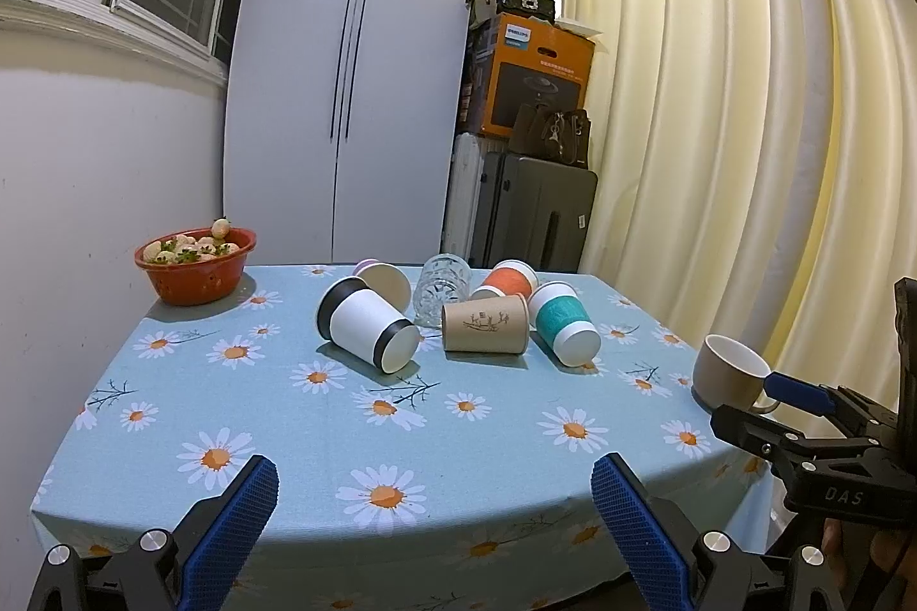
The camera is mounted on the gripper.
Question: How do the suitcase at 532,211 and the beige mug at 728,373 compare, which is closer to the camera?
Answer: beige mug

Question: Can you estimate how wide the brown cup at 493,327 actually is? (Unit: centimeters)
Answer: 5.9

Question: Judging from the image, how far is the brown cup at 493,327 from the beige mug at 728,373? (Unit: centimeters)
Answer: 27.8

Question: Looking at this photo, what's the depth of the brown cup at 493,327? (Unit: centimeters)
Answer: 41.3

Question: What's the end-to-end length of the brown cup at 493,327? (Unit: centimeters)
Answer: 9.2

